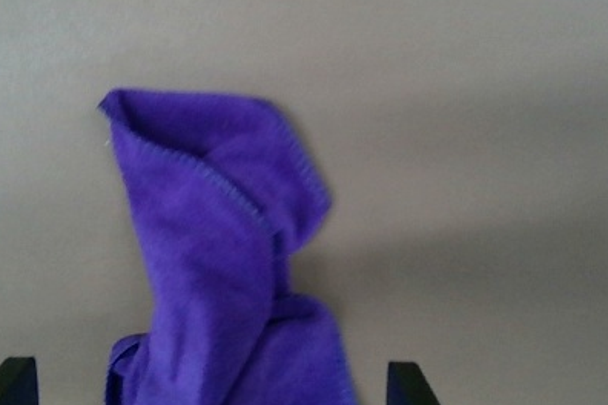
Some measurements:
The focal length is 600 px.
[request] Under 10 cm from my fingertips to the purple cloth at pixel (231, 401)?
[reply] Yes
